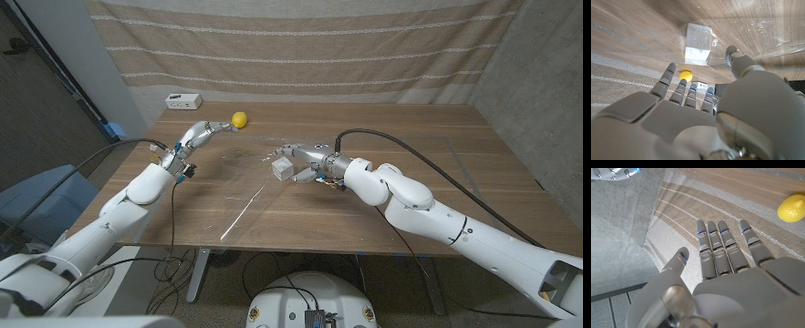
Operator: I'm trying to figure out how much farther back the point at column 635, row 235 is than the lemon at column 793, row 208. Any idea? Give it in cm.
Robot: About 86.8 cm further away.
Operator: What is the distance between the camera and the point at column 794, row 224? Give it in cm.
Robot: Looks like 39.4 cm.
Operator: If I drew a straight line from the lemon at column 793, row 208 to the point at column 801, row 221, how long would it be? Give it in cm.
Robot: Looks like 21.8 cm.
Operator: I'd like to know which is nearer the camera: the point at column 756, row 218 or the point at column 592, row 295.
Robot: The closer one is the point at column 756, row 218.
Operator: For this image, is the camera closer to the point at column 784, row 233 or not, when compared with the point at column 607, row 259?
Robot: Yes.
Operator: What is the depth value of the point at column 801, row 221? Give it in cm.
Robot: 38.4 cm.
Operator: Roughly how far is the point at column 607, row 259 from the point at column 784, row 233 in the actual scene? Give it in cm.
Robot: Looks like 149.3 cm.
